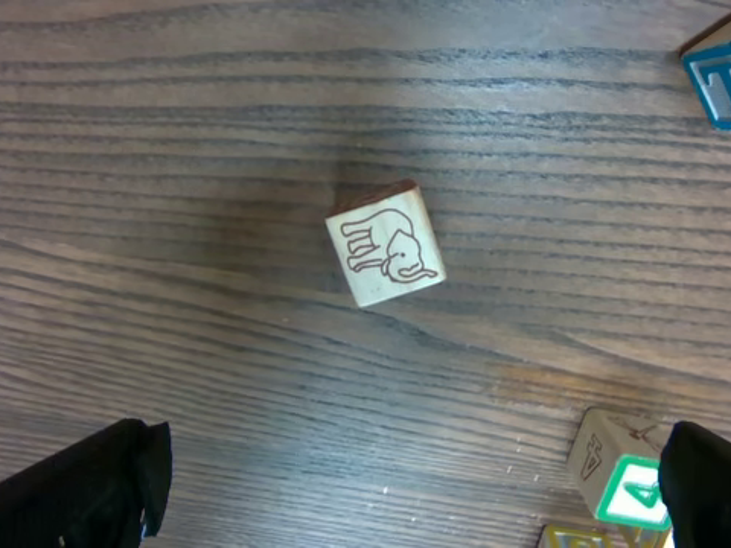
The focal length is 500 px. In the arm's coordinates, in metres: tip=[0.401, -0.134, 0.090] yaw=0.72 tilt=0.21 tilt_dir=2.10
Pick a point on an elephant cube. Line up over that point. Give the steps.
Elephant cube: pixel (379, 227)
Going straight down, the gripper lands at: (384, 301)
Error right in the image ≈ -0.001 m
Error up in the image ≈ 0.033 m
Image right, in the arm's axes = (cos(yaw), sin(yaw)) = (cos(0.72), sin(0.72)) = (0.752, 0.659)
Image up, in the arm's axes = (-sin(yaw), cos(yaw)) = (-0.659, 0.752)
Move = error right · image right + error up · image up = -0.001 · (0.752, 0.659) + 0.033 · (-0.659, 0.752) = (-0.022, 0.024) m
New position = tip + move = (0.401, -0.134) + (-0.022, 0.024) = (0.379, -0.110) m
Distance to move = √((-0.022)² + 0.024²) = 0.033 m
Lined up before the move (within 0.02 m)? 0.033 ≥ 0.02, so no
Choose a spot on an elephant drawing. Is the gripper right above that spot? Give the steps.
Elephant drawing: pixel (392, 256)
Going straight down, the gripper lands at: (384, 301)
Error right in the image ≈ 0.003 m
Error up in the image ≈ 0.024 m
Image right, in the arm's axes = (cos(yaw), sin(yaw)) = (cos(0.72), sin(0.72)) = (0.752, 0.659)
Image up, in the arm's axes = (-sin(yaw), cos(yaw)) = (-0.659, 0.752)
Move = error right · image right + error up · image up = 0.003 · (0.752, 0.659) + 0.024 · (-0.659, 0.752) = (-0.014, 0.020) m
New position = tip + move = (0.401, -0.134) + (-0.014, 0.020) = (0.387, -0.114) m
Distance to move = √((-0.014)² + 0.020²) = 0.024 m
Lined up (within 0.02 m)? 0.024 ≥ 0.02, so no
